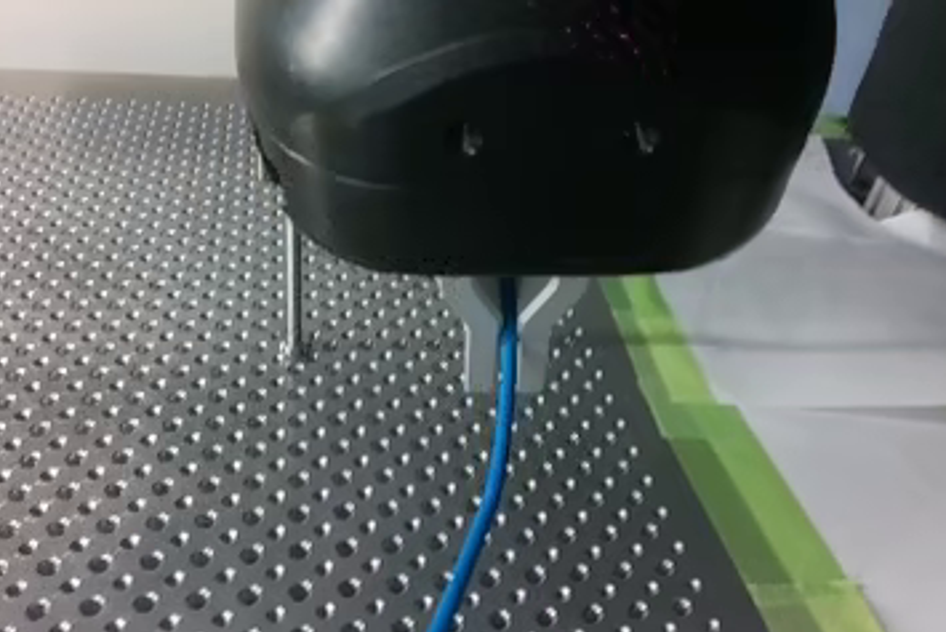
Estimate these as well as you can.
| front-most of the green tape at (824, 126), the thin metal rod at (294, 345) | thin metal rod |
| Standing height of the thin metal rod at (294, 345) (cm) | 7.2 |
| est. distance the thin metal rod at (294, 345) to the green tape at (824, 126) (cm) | 66.6 |
